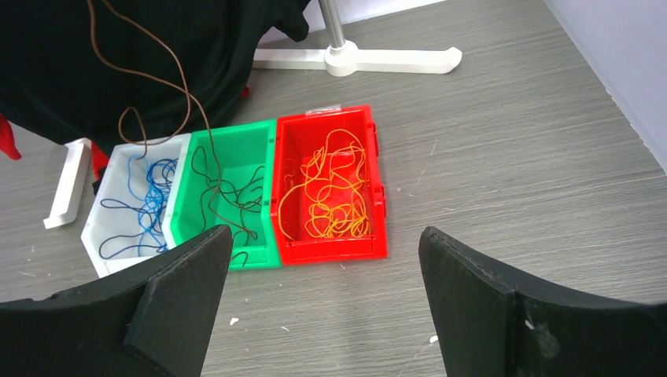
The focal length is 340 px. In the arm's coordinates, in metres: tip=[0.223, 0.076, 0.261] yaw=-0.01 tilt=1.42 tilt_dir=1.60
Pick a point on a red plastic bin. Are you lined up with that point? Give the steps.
Red plastic bin: at (304, 129)
Going straight down, the gripper lands at: (377, 329)
Gap right in the picture ≈ -0.069 m
Gap up in the picture ≈ 0.235 m
Picture right, in the arm's axes = (cos(yaw), sin(yaw)) = (cos(-0.01), sin(-0.01)) = (1.000, -0.010)
Picture up, in the arm's axes = (-sin(yaw), cos(yaw)) = (0.010, 1.000)
Move = gap right * picture right + gap up * picture up = -0.069 * (1.000, -0.010) + 0.235 * (0.010, 1.000) = (-0.067, 0.236) m
Goal = tip + move = (0.223, 0.076) + (-0.067, 0.236) = (0.156, 0.312) m
Length of the move = sqrt((-0.067)^2 + 0.236^2) = 0.245 m
Lined up (within 0.02 m)? 0.245 >= 0.02, so no
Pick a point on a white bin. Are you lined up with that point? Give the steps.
White bin: at (112, 221)
Going straight down, the gripper lands at: (377, 329)
Gap right in the picture ≈ -0.331 m
Gap up in the picture ≈ 0.134 m
Picture right, in the arm's axes = (cos(yaw), sin(yaw)) = (cos(-0.01), sin(-0.01)) = (1.000, -0.010)
Picture up, in the arm's axes = (-sin(yaw), cos(yaw)) = (0.010, 1.000)
Move = gap right * picture right + gap up * picture up = -0.331 * (1.000, -0.010) + 0.134 * (0.010, 1.000) = (-0.330, 0.137) m
Goal = tip + move = (0.223, 0.076) + (-0.330, 0.137) = (-0.107, 0.213) m
Length of the move = sqrt((-0.330)^2 + 0.137^2) = 0.357 m
Lined up (within 0.02 m)? 0.357 >= 0.02, so no
